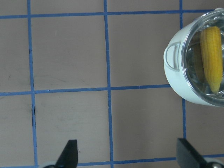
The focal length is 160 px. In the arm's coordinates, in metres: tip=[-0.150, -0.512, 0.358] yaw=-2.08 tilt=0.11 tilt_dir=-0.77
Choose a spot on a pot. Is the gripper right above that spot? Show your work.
Pot: pixel (175, 80)
Where the gripper would land: (114, 102)
Offset right in the picture ≈ 0.164 m
Offset up in the picture ≈ 0.066 m
Picture right, in the arm's axes = (cos(yaw), sin(yaw)) = (cos(-2.08), sin(-2.08)) = (-0.487, -0.873)
Picture up, in the arm's axes = (-sin(yaw), cos(yaw)) = (0.873, -0.487)
Move = offset right × picture right + offset up × picture up = 0.164 × (-0.487, -0.873) + 0.066 × (0.873, -0.487) = (-0.022, -0.175) m
Goal = tip + move = (-0.150, -0.512) + (-0.022, -0.175) = (-0.172, -0.687) m
Distance to move = √((-0.022)² + (-0.175)²) = 0.176 m
Lined up (within 0.02 m)? 0.176 ≥ 0.02, so no
